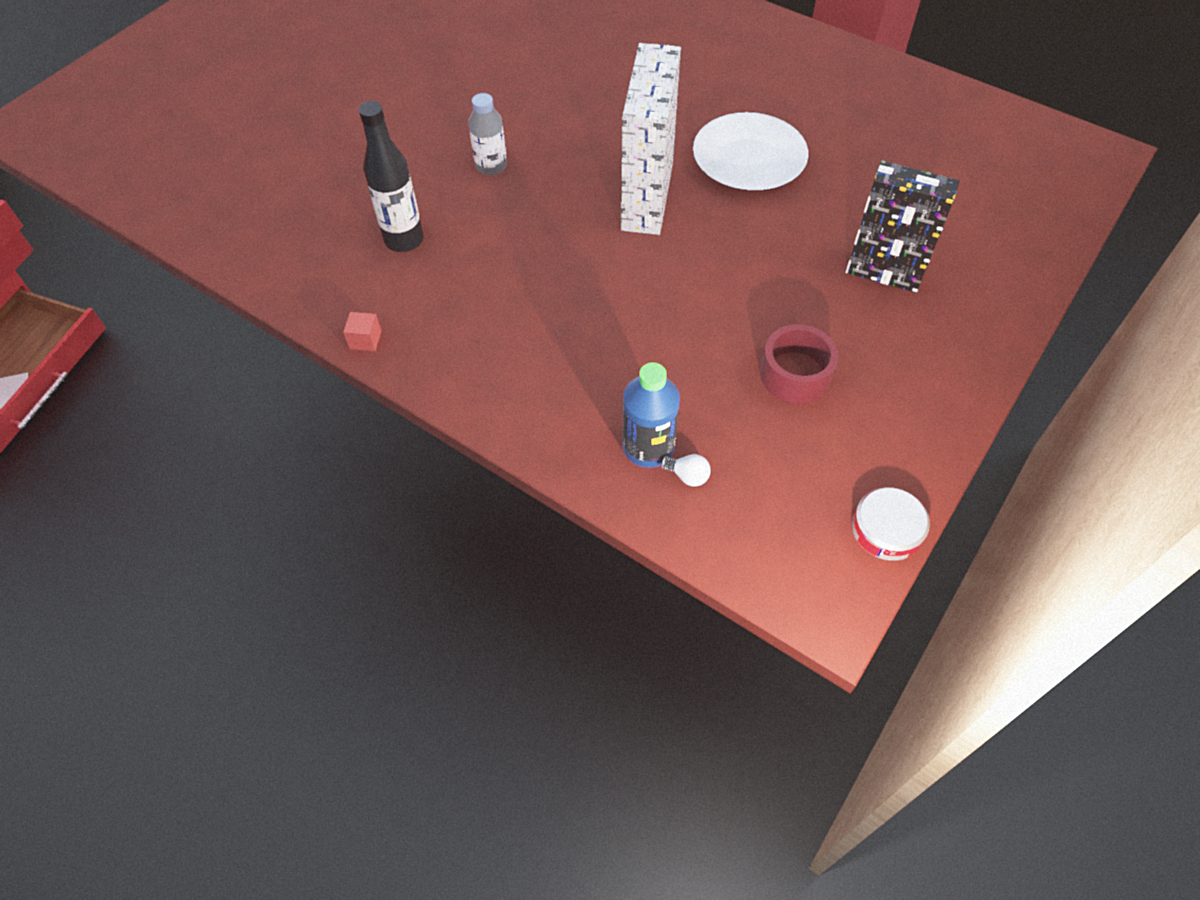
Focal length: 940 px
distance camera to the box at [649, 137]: 4.1 feet.
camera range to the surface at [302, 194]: 4.8 feet.
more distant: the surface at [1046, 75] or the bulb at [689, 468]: The surface at [1046, 75].
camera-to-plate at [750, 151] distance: 4.9 feet.
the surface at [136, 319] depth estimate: 7.8 feet.
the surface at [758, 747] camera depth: 5.9 feet.
